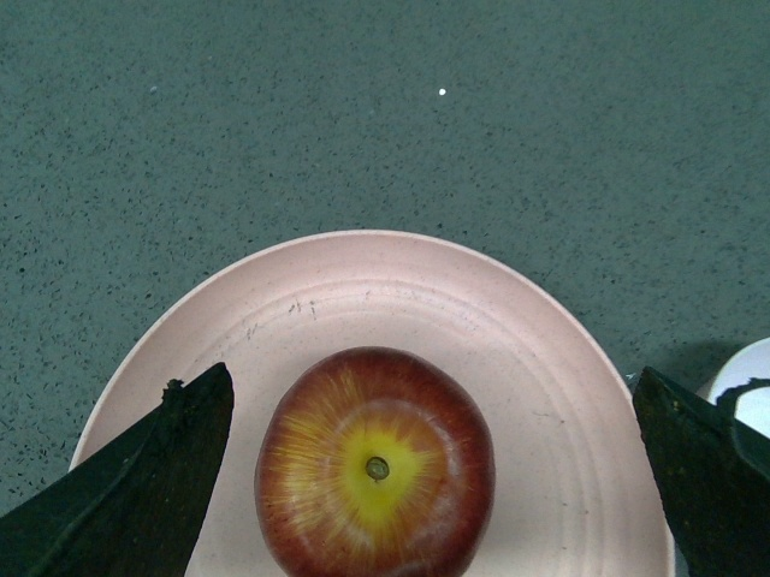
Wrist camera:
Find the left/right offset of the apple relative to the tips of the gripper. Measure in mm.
13mm to the left
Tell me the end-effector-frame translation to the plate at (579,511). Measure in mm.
70mm to the right, then 108mm down, then 46mm forward
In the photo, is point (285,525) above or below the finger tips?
below
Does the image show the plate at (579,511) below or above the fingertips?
below
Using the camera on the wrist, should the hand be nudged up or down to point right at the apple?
down
